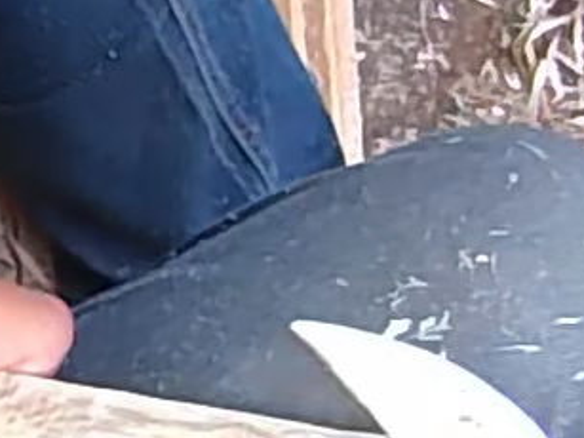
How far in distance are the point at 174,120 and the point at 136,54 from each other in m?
0.037

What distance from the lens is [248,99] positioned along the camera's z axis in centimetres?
54.0

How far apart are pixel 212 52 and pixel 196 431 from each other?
0.278 meters

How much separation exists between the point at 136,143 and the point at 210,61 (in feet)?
0.149

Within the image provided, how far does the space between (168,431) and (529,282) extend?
84mm

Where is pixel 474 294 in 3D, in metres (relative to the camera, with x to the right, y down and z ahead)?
(0.040, 0.016, 0.270)

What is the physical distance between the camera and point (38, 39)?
1.544 ft

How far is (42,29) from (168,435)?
0.252 m

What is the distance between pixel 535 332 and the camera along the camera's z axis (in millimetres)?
267

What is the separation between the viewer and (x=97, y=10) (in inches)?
18.43

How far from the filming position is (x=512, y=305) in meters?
0.269

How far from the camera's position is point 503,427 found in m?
0.234

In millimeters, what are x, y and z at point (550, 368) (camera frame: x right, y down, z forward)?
(55, 32, 265)

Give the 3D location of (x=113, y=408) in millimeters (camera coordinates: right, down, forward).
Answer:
(-37, 39, 258)

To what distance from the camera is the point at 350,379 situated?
23.0 centimetres

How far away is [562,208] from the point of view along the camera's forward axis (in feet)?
0.926

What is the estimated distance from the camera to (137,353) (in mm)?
281
